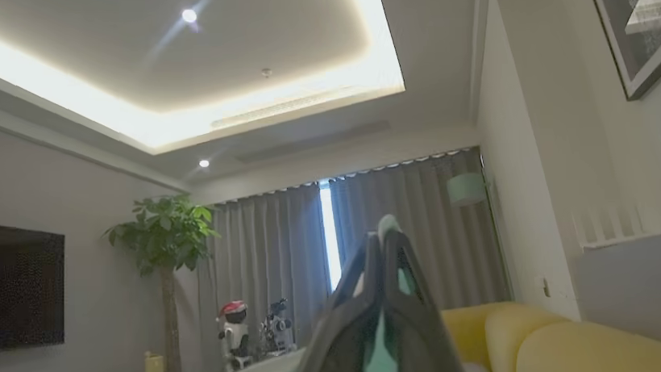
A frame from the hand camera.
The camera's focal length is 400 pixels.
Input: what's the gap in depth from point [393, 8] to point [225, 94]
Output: 2.7 feet
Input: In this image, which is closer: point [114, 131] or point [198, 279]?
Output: Point [114, 131]
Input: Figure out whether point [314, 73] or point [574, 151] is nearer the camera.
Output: Point [574, 151]
